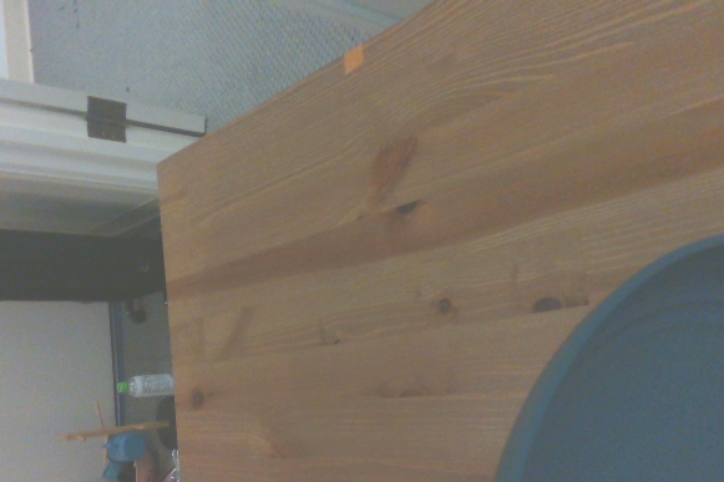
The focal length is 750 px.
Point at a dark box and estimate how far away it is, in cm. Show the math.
Location: (40, 264)
Edges: (44, 300), (46, 233)
Apparent size = √((46 - 44)² + (300 - 233)²) = 67 px
True size ≈ 18.2 cm
Depth = focal length × true size / apparent size = 750 × 18.2 / 67 = 203.7 cm
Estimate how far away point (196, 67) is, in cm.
220.3
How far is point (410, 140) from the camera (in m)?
0.547
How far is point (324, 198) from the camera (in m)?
0.617
